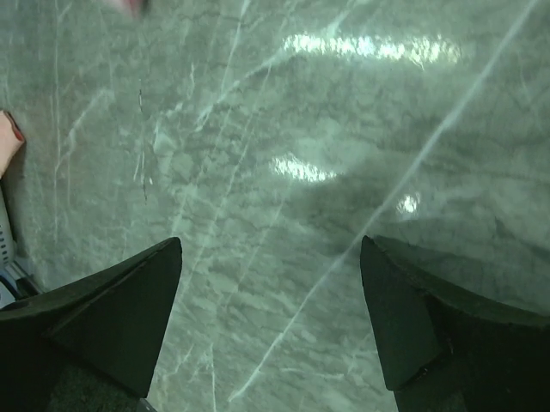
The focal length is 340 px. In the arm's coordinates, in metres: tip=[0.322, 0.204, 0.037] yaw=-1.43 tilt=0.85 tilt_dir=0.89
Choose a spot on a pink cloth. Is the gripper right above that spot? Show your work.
Pink cloth: at (12, 139)
Going straight down, the gripper lands at: (304, 229)
Error right in the image ≈ -0.386 m
Error up in the image ≈ 0.022 m
Image right, in the arm's axes = (cos(yaw), sin(yaw)) = (cos(-1.43), sin(-1.43)) = (0.140, -0.990)
Image up, in the arm's axes = (-sin(yaw), cos(yaw)) = (0.990, 0.140)
Move = error right * image right + error up * image up = -0.386 * (0.140, -0.990) + 0.022 * (0.990, 0.140) = (-0.032, 0.385) m
Target = tip + move = (0.322, 0.204) + (-0.032, 0.385) = (0.290, 0.589) m
Distance to move = sqrt((-0.032)^2 + 0.385^2) = 0.386 m
Lined up (within 0.02 m)? 0.386 >= 0.02, so no
